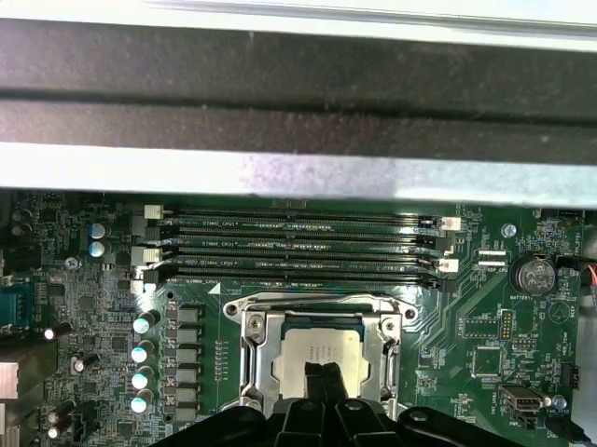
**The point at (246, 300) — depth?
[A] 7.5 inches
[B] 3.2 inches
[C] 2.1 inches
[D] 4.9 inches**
A

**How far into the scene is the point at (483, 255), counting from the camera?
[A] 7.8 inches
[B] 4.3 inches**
A

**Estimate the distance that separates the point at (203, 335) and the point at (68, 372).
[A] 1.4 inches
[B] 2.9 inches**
B

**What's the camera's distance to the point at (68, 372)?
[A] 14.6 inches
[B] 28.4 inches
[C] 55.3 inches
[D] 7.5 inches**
D

